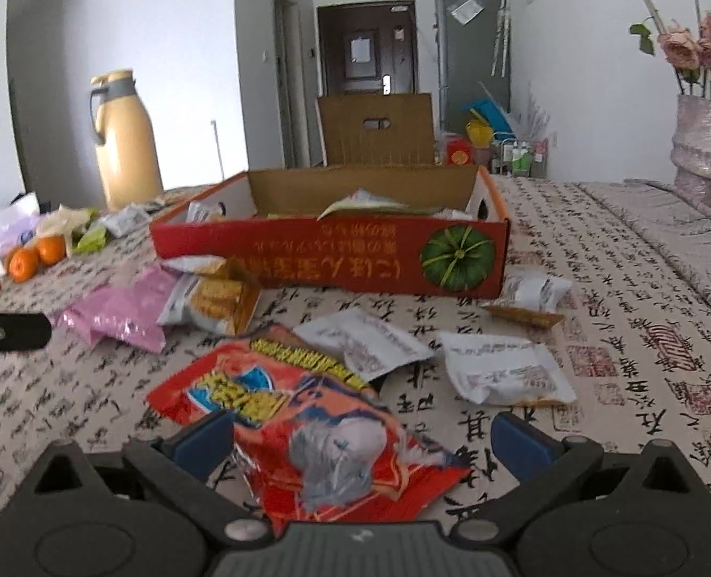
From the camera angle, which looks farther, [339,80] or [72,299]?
[339,80]

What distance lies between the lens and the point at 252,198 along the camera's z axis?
55.2cm

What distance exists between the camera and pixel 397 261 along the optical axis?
314mm

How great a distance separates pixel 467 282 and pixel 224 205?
1.067 ft

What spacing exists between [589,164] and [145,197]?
1528 millimetres

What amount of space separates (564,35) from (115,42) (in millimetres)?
3273

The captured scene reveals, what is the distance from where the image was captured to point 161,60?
2.48 meters

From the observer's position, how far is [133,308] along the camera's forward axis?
0.28m

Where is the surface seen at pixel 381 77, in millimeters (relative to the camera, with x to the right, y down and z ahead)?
(303, -2580, 4318)

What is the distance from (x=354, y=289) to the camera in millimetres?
336

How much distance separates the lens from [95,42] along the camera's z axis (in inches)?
94.09

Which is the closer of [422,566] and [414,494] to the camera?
[422,566]

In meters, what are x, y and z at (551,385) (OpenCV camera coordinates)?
(0.117, 0.056, 0.209)

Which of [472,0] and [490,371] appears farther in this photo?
[472,0]

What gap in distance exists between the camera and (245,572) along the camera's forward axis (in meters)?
0.04

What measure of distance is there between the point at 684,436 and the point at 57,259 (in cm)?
76.3

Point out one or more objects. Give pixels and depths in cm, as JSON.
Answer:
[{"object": "tablecloth", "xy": [654, 309], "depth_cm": 28.1}, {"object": "large snack bag", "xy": [309, 431], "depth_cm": 16.4}, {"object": "cracker packet", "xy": [208, 296], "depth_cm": 29.2}, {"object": "red box", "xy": [330, 261], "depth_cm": 32.6}]

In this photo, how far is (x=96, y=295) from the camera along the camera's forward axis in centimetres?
31.8
